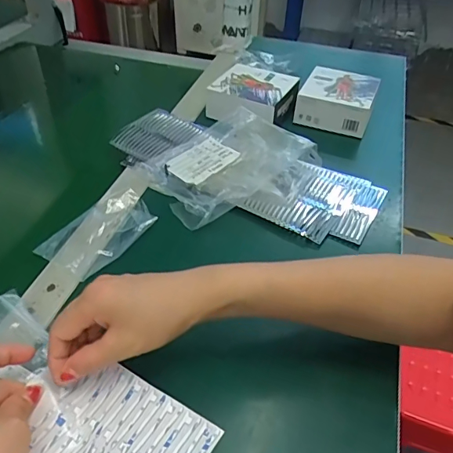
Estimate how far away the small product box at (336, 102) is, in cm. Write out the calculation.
Edge pixels: (298, 92), (371, 109)
Real span: about 11.2 cm
Apparent span = sqrt((371 - 298)^2 + (109 - 92)^2) = 75 px
Focal length: about 450 px
Depth = focal length * real span / apparent span = 450 * 11.2 / 75 = 67.2 cm
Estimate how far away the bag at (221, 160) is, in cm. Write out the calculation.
Edge pixels: (173, 213), (304, 138)
Real span: about 18.2 cm
Apparent span = sqrt((304 - 173)^2 + (213 - 138)^2) = 151 px
Depth = focal length * real span / apparent span = 450 * 18.2 / 151 = 54.2 cm
